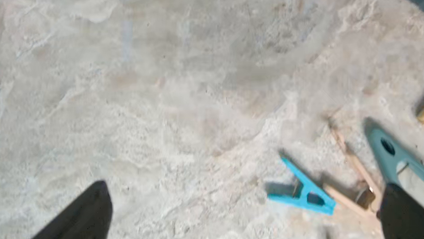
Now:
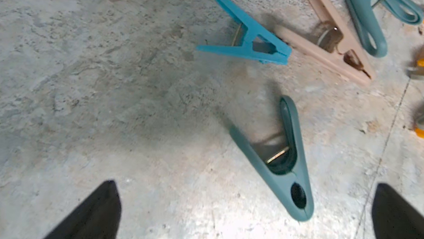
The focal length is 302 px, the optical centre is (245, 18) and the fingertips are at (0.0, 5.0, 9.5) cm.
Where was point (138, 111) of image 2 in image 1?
out of view
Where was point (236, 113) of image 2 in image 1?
out of view
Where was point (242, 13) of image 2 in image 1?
[299, 171]
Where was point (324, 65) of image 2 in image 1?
[362, 218]
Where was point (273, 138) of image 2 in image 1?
out of view
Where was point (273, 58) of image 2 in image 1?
[322, 209]
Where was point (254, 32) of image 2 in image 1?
[308, 187]
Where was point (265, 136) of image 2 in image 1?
out of view
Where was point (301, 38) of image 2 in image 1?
[342, 195]
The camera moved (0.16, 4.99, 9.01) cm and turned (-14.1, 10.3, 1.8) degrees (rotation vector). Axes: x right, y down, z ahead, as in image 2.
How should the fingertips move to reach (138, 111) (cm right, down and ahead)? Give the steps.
Same point in image 1: out of view, so can't triangulate
Depth by eye ≈ 14.7 cm
Right of the camera ≈ -5.2 cm
Down from the camera ≈ 4.2 cm
From the fingertips = (right, down, depth) - fingertips = (-5.2, 4.2, 14.7) - (0.0, 5.0, 9.5) = (-5.2, -0.8, 5.2) cm
Between the fingers? no
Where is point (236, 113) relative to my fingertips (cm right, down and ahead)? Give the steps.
Same point in image 1: out of view, so can't triangulate
Depth by eye ≈ 15.6 cm
Right of the camera ≈ -0.5 cm
Down from the camera ≈ 4.6 cm
From the fingertips = (right, down, depth) - fingertips = (-0.5, 4.6, 15.6) - (0.0, 5.0, 9.5) = (-0.5, -0.4, 6.1) cm
Between the fingers? no
